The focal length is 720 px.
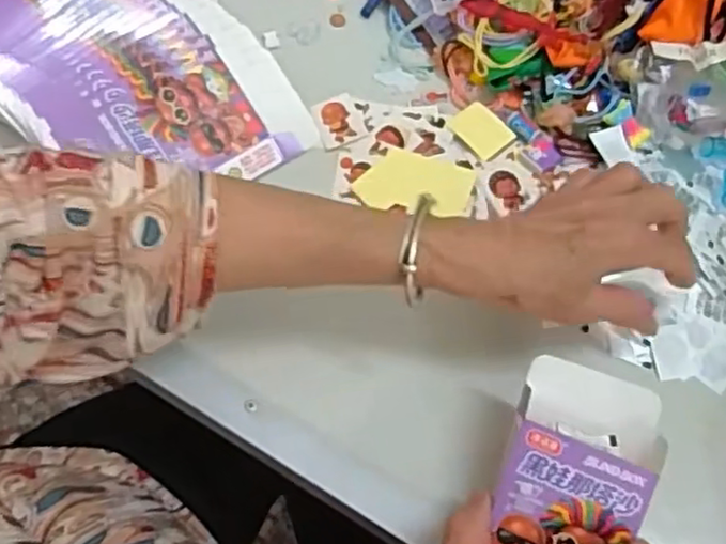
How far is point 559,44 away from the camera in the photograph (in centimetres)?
47.3

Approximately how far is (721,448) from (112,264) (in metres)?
0.339

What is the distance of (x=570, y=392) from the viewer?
0.347m

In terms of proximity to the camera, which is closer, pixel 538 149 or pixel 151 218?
pixel 151 218

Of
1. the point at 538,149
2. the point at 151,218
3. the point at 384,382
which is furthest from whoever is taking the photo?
the point at 538,149

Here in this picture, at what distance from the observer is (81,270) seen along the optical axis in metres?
0.332

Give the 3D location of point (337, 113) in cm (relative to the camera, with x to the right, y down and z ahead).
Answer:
(-1.6, -10.8, 49.4)

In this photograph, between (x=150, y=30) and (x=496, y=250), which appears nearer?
(x=496, y=250)

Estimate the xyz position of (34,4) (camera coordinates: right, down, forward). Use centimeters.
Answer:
(-20.6, -17.0, 47.6)

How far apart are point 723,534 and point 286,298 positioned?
11.08 inches

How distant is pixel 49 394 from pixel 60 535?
0.284 meters

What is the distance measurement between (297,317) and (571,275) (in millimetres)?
172

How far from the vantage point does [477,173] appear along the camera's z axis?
467 mm

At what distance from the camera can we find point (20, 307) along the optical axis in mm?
320

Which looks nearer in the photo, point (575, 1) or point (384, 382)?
point (384, 382)

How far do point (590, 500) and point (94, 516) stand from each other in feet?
0.892

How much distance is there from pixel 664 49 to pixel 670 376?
8.19 inches

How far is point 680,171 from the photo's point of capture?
46.3 cm

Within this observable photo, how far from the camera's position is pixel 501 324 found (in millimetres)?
425

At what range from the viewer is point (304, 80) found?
50.7 centimetres

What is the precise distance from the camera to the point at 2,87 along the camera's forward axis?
0.455m

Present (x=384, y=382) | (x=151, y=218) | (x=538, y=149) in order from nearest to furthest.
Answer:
1. (x=151, y=218)
2. (x=384, y=382)
3. (x=538, y=149)

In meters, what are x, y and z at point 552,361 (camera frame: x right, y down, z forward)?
(0.096, 0.045, 0.354)
